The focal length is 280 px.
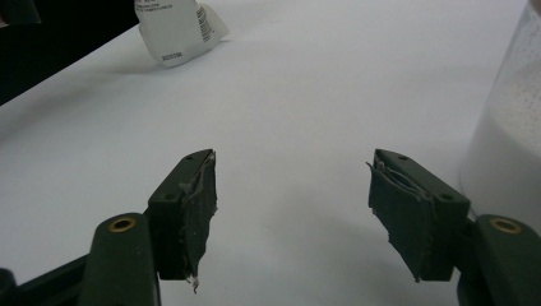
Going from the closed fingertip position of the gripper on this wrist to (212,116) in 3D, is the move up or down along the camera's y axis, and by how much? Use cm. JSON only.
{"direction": "up", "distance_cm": 3.3}

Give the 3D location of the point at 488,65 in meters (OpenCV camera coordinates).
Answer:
(0.142, -0.057, 0.179)

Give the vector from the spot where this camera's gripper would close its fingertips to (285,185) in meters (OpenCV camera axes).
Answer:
(-0.001, 0.011, 0.036)

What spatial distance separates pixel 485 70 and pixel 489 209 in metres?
0.110

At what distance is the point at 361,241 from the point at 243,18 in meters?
0.302

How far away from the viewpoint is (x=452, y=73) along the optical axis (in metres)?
0.182

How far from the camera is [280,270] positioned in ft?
0.385

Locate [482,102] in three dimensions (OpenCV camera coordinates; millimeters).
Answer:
(123, -29, 158)

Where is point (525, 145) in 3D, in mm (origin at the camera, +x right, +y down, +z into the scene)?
(80, -2, 86)

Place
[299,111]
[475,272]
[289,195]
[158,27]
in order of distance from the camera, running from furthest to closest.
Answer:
1. [158,27]
2. [299,111]
3. [289,195]
4. [475,272]

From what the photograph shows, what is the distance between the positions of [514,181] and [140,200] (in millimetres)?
174

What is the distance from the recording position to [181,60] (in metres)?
0.277

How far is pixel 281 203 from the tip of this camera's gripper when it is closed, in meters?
0.034

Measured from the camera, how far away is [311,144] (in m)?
0.164

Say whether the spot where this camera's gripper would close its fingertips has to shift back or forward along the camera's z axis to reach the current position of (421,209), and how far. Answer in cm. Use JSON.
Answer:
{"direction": "back", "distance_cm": 4.2}

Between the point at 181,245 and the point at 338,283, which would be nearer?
the point at 181,245

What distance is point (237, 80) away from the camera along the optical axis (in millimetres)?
233

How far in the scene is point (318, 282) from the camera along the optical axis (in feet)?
0.365

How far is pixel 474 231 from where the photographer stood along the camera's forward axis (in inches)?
2.53

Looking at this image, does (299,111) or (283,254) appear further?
(299,111)

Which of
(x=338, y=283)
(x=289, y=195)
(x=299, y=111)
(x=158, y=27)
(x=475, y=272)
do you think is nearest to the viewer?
(x=475, y=272)

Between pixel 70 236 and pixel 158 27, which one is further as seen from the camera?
pixel 158 27

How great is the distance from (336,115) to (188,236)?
134 mm

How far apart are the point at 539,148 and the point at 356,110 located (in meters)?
0.101

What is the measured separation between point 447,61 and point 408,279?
0.158 metres

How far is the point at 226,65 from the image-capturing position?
25.7 centimetres

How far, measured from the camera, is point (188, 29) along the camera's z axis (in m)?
0.261
